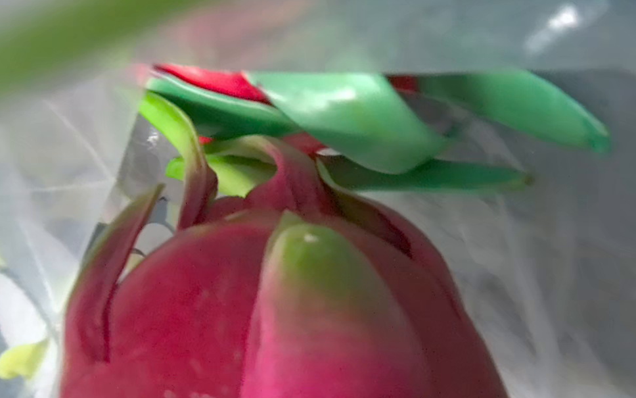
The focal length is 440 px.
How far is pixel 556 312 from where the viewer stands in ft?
0.54

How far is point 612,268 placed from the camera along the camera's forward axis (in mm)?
159

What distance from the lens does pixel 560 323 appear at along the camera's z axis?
0.16 metres

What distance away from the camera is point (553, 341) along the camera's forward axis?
0.16 m

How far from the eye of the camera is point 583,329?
0.16m
